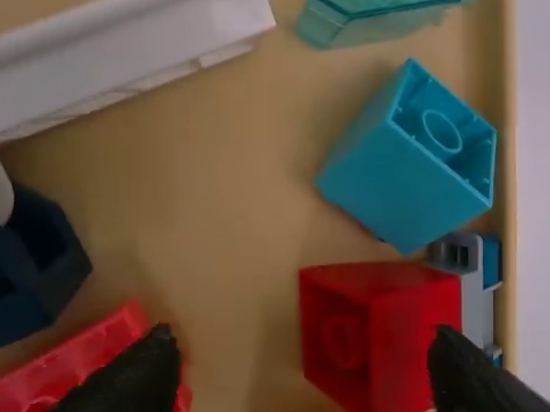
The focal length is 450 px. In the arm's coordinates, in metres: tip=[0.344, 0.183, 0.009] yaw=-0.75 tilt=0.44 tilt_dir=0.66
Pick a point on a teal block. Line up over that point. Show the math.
Teal block: at (411, 164)
Where the gripper would land: (292, 304)
Error right in the image ≈ 0.025 m
Error up in the image ≈ 0.039 m
Image right, in the arm's axes = (cos(yaw), sin(yaw)) = (cos(-0.75), sin(-0.75)) = (0.732, -0.682)
Image up, in the arm's axes = (-sin(yaw), cos(yaw)) = (0.682, 0.732)
Move = error right × image right + error up × image up = 0.025 × (0.732, -0.682) + 0.039 × (0.682, 0.732) = (0.045, 0.011) m
New position = tip + move = (0.344, 0.183) + (0.045, 0.011) = (0.389, 0.194) m
Distance to move = √(0.045² + 0.011²) = 0.046 m
Lined up already (within 0.02 m)? 0.046 ≥ 0.02, so no
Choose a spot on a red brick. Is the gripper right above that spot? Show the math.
Red brick: at (48, 391)
Where the gripper would land: (292, 304)
Error right in the image ≈ -0.063 m
Error up in the image ≈ -0.018 m
Image right, in the arm's axes = (cos(yaw), sin(yaw)) = (cos(-0.75), sin(-0.75)) = (0.732, -0.682)
Image up, in the arm's axes = (-sin(yaw), cos(yaw)) = (0.682, 0.732)
Move = error right × image right + error up × image up = -0.063 × (0.732, -0.682) + (-0.018) × (0.682, 0.732) = (-0.058, 0.030) m
New position = tip + move = (0.344, 0.183) + (-0.058, 0.030) = (0.286, 0.213) m
Distance to move = √((-0.058)² + 0.030²) = 0.065 m
Lined up (within 0.02 m)? 0.065 ≥ 0.02, so no
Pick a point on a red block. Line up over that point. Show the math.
Red block: at (388, 326)
Where the gripper would land: (292, 304)
Error right in the image ≈ 0.021 m
Error up in the image ≈ 0.001 m
Image right, in the arm's axes = (cos(yaw), sin(yaw)) = (cos(-0.75), sin(-0.75)) = (0.732, -0.682)
Image up, in the arm's axes = (-sin(yaw), cos(yaw)) = (0.682, 0.732)
Move = error right × image right + error up × image up = 0.021 × (0.732, -0.682) + 0.001 × (0.682, 0.732) = (0.016, -0.014) m
New position = tip + move = (0.344, 0.183) + (0.016, -0.014) = (0.360, 0.169) m
Distance to move = √(0.016² + (-0.014)²) = 0.021 m
Lined up already (within 0.02 m)? 0.021 ≥ 0.02, so no
